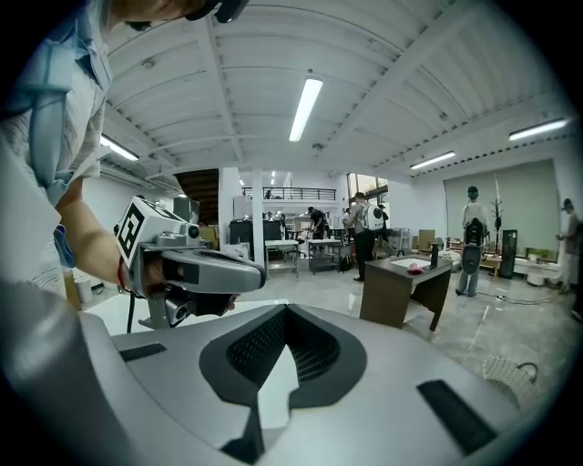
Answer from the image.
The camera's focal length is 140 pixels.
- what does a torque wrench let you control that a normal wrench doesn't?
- how tight the bolt gets
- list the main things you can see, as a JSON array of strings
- ["gripper jaws", "hand-held device with a black and white marker", "people", "brown desk", "ceiling lights", "tables", "cardboard boxes"]
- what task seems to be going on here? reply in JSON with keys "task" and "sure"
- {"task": "someone is holding a hand-held gripper-like device in a workshop, exact task unclear", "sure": false}
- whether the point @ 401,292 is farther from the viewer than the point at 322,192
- No
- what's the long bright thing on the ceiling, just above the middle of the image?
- a tube light
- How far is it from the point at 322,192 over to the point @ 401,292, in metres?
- 5.12 metres
